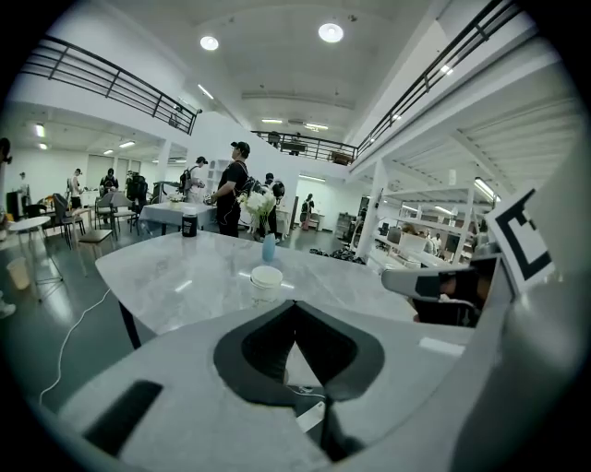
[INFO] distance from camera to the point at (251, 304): 0.332 m
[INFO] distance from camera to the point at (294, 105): 5.025 m
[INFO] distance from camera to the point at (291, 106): 5.103 m
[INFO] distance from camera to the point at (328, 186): 5.640 m
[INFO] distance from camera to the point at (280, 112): 5.625 m
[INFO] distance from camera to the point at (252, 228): 3.659 m
